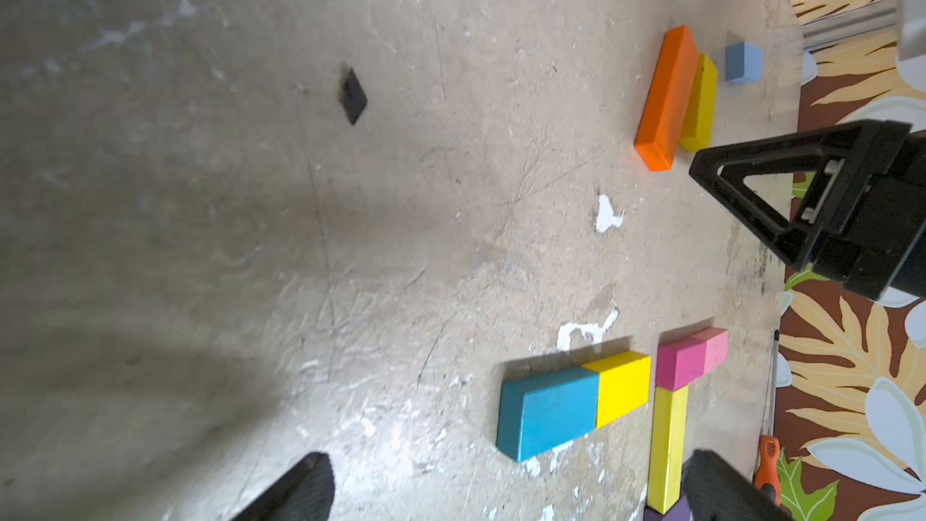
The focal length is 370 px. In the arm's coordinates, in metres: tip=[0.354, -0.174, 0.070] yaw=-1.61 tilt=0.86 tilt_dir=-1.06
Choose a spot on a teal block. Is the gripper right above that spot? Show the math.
Teal block: at (546, 415)
Where the gripper would land: (406, 404)
Offset right in the picture ≈ 0.063 m
Offset up in the picture ≈ -0.020 m
Picture right, in the arm's axes = (cos(yaw), sin(yaw)) = (cos(-1.61), sin(-1.61)) = (-0.039, -0.999)
Picture up, in the arm's axes = (-sin(yaw), cos(yaw)) = (0.999, -0.039)
Move = offset right * picture right + offset up * picture up = 0.063 * (-0.039, -0.999) + (-0.020) * (0.999, -0.039) = (-0.022, -0.062) m
Target = tip + move = (0.354, -0.174) + (-0.022, -0.062) = (0.332, -0.236) m
Length of the move = sqrt((-0.022)^2 + (-0.062)^2) = 0.066 m
Lined up (within 0.02 m)? 0.066 >= 0.02, so no
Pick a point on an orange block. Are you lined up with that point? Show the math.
Orange block: at (679, 56)
Where the gripper would land: (406, 404)
Offset right in the picture ≈ 0.190 m
Offset up in the picture ≈ 0.170 m
Picture right, in the arm's axes = (cos(yaw), sin(yaw)) = (cos(-1.61), sin(-1.61)) = (-0.039, -0.999)
Picture up, in the arm's axes = (-sin(yaw), cos(yaw)) = (0.999, -0.039)
Move = offset right * picture right + offset up * picture up = 0.190 * (-0.039, -0.999) + 0.170 * (0.999, -0.039) = (0.162, -0.196) m
Target = tip + move = (0.354, -0.174) + (0.162, -0.196) = (0.516, -0.370) m
Length of the move = sqrt(0.162^2 + (-0.196)^2) = 0.254 m
Lined up (within 0.02 m)? 0.254 >= 0.02, so no
